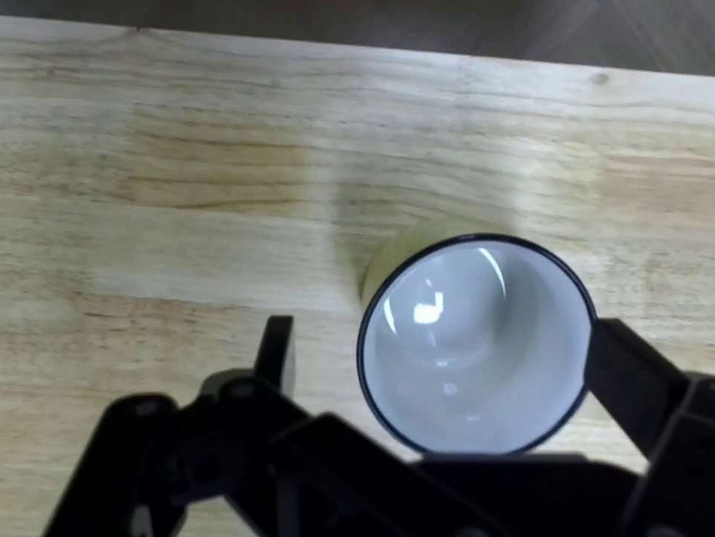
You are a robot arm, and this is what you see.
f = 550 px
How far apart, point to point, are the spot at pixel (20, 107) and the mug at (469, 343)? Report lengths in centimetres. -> 26.4 cm
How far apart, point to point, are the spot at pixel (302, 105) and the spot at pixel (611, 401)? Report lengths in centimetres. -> 20.1 cm
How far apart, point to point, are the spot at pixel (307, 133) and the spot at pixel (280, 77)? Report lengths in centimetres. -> 3.1 cm
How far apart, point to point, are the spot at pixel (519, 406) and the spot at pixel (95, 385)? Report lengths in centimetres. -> 23.1 cm
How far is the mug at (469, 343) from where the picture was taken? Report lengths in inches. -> Around 11.7 in.
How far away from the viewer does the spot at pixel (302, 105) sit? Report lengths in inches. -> I'd say 11.0 in.
